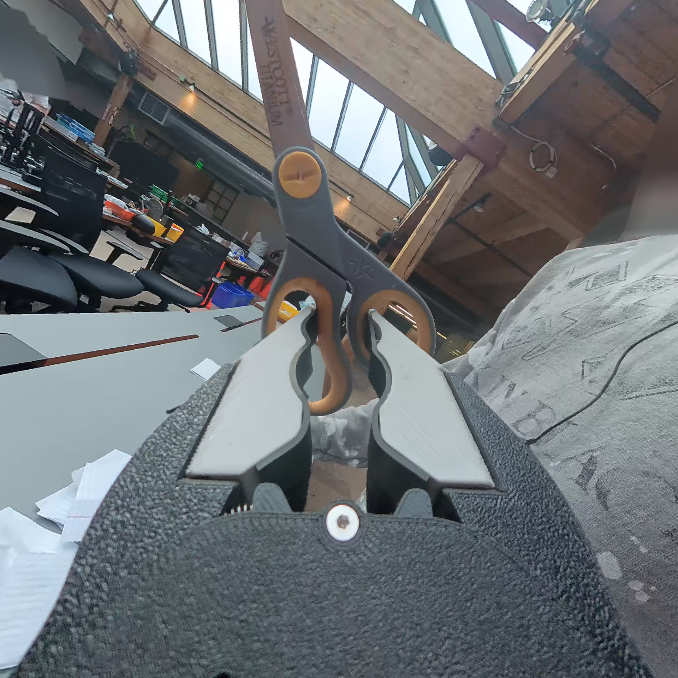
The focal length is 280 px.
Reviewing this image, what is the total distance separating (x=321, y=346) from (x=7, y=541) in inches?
17.39

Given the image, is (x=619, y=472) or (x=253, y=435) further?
(x=619, y=472)

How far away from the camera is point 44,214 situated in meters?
1.60

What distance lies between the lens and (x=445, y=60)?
7.816ft

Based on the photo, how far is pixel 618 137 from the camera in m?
2.26

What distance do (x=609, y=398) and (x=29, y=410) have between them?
74.6 centimetres

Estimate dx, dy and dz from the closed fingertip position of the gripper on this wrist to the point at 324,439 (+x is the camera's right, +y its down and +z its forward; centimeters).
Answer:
(-2.4, 18.1, 31.7)

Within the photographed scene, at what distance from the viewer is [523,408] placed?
0.26 meters

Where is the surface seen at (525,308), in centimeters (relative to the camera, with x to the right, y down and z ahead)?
(23.0, -3.8, 35.1)

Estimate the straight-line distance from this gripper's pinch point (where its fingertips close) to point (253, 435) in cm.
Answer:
9.2

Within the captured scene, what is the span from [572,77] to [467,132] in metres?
0.72

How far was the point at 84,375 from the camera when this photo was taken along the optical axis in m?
0.59

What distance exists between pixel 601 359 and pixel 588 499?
112 millimetres

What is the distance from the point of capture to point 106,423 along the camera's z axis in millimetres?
519

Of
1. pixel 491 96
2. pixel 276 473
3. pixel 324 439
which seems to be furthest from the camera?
pixel 491 96

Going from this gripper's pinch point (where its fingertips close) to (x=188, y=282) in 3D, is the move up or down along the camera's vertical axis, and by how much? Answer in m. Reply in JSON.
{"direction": "up", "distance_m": 0.542}

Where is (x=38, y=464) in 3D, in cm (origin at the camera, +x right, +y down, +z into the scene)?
(-41.9, 17.5, 39.6)

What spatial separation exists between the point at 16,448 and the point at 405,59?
3344 mm

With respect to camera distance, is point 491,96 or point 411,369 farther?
point 491,96

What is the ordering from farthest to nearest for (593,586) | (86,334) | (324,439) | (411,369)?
(86,334), (324,439), (411,369), (593,586)

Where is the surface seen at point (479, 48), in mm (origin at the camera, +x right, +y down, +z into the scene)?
(1607, -3321, 3256)

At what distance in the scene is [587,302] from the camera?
27.8 cm

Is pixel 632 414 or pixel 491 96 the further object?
pixel 491 96

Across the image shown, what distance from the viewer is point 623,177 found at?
2481 mm

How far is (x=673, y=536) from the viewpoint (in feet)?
0.52

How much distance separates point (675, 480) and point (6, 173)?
259.2 centimetres

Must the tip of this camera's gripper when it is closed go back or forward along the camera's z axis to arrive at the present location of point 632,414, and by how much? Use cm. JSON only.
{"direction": "forward", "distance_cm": 4.4}
